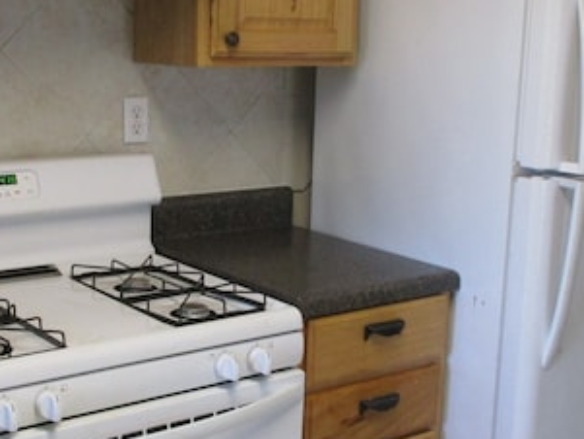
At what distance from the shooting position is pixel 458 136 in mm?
2335

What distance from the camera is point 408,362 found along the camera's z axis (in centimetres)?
234

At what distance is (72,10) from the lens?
7.68ft

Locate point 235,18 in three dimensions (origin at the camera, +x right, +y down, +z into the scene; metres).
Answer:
(-0.12, -0.42, 2.24)

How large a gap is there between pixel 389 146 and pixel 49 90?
0.79 metres

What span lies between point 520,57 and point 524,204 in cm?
30

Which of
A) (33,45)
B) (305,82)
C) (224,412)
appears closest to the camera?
(224,412)

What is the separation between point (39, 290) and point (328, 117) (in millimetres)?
896

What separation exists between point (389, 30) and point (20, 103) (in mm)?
855

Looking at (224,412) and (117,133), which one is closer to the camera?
(224,412)

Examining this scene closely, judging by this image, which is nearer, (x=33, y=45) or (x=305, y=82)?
(x=33, y=45)

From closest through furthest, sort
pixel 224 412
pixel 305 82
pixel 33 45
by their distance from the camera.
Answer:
1. pixel 224 412
2. pixel 33 45
3. pixel 305 82

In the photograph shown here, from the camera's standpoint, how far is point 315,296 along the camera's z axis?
213 cm

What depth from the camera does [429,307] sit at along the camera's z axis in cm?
235

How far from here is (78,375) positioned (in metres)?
1.74

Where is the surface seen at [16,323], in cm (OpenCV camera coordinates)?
(-50, 19, 189)

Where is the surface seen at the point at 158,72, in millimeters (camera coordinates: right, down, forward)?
(-319, -349, 2519)

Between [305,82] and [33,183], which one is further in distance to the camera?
[305,82]

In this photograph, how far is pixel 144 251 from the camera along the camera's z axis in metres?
2.45

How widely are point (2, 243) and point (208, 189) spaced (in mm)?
622

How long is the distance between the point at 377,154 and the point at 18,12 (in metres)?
0.89

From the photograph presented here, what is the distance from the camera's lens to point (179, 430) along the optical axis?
1.85m

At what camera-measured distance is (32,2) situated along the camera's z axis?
2.28m
